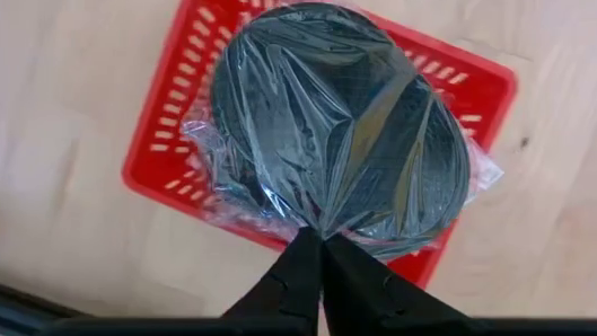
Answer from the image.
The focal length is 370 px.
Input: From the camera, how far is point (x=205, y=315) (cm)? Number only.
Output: 23.0
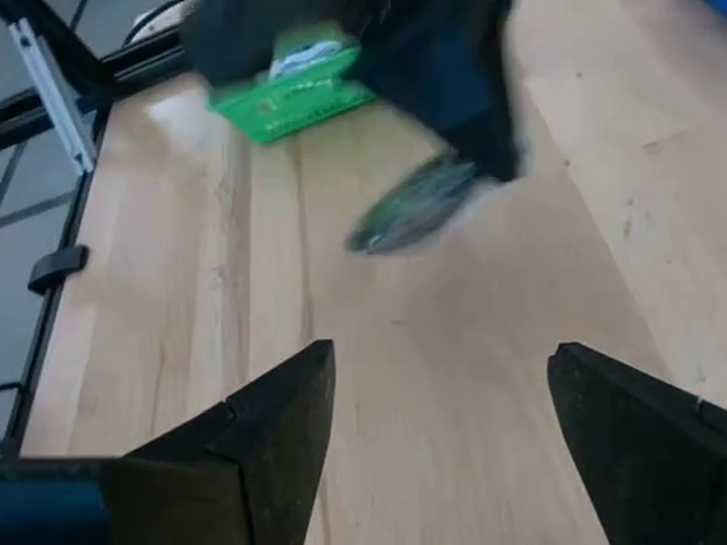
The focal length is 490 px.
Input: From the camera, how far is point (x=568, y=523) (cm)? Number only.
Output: 21.6
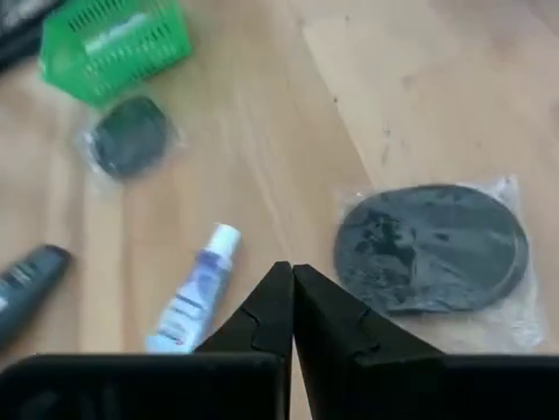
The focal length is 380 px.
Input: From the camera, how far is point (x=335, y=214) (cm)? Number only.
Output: 24.8
